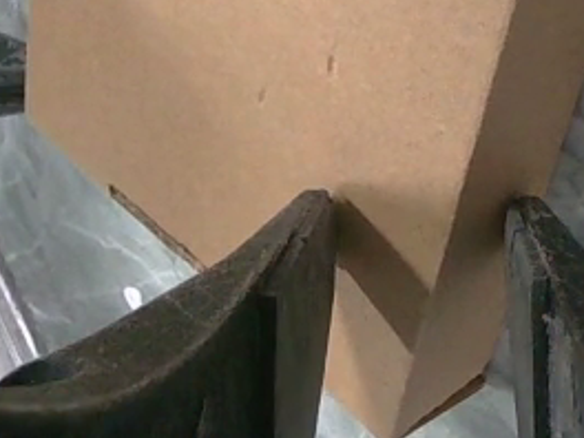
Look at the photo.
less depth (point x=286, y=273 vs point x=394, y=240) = point x=286, y=273
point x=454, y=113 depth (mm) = 124
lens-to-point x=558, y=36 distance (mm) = 124
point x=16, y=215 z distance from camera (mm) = 335
